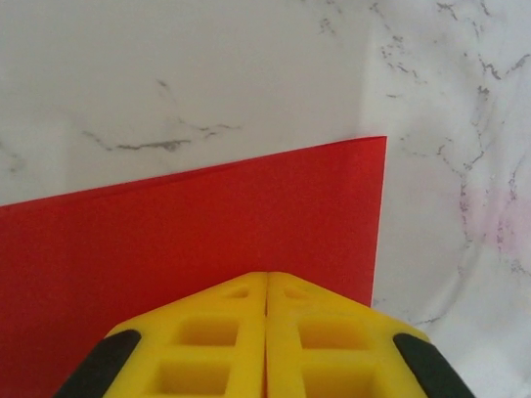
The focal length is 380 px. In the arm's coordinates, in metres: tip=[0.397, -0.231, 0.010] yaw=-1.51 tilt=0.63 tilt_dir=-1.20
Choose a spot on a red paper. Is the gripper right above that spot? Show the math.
Red paper: pixel (52, 270)
Spot straight below the gripper: (266, 292)
Offset right in the picture ≈ -0.045 m
Offset up in the picture ≈ 0.022 m
Picture right, in the arm's axes = (cos(yaw), sin(yaw)) = (cos(-1.51), sin(-1.51)) = (0.061, -0.998)
Picture up, in the arm's axes = (-sin(yaw), cos(yaw)) = (0.998, 0.061)
Move = offset right · picture right + offset up · picture up = -0.045 · (0.061, -0.998) + 0.022 · (0.998, 0.061) = (0.019, 0.046) m
Target = tip + move = (0.397, -0.231) + (0.019, 0.046) = (0.416, -0.185) m
Distance to move = √(0.019² + 0.046²) = 0.050 m
Lined up (within 0.02 m)? 0.050 ≥ 0.02, so no
